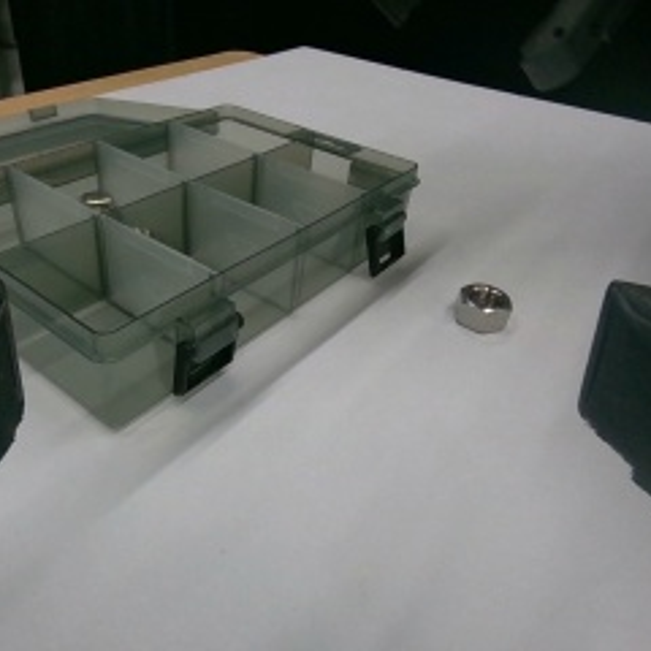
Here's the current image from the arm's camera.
the nut @ 481,307 width, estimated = 2.1 centimetres
